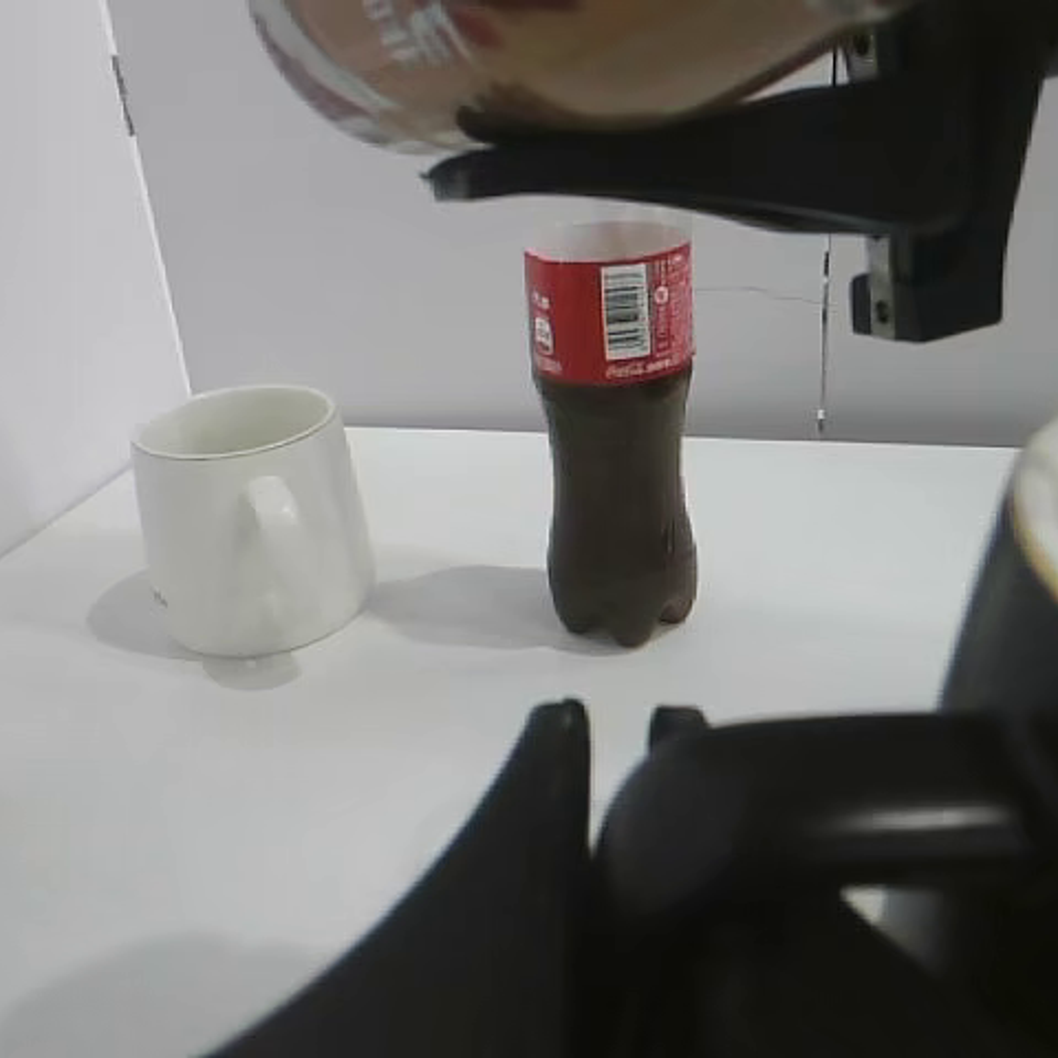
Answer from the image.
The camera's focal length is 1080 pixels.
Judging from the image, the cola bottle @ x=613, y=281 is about 16.2 centimetres long.
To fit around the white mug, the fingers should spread 8.4 centimetres.
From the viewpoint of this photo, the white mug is 41.1 centimetres away.
